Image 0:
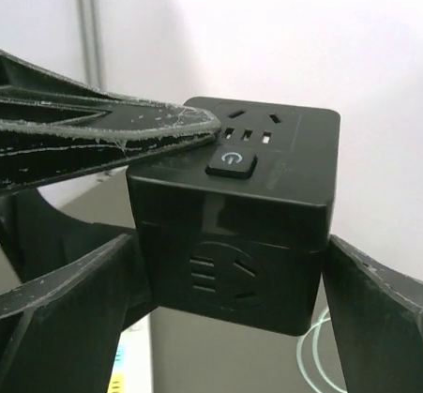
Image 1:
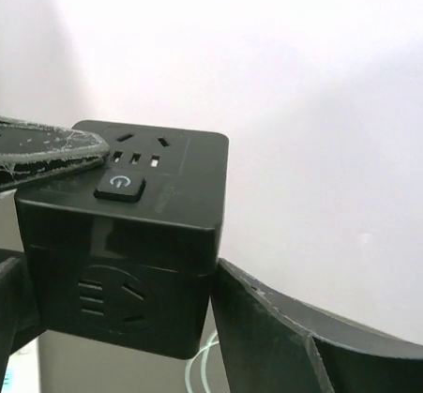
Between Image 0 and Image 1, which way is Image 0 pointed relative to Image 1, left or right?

Left

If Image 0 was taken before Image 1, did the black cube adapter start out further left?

No

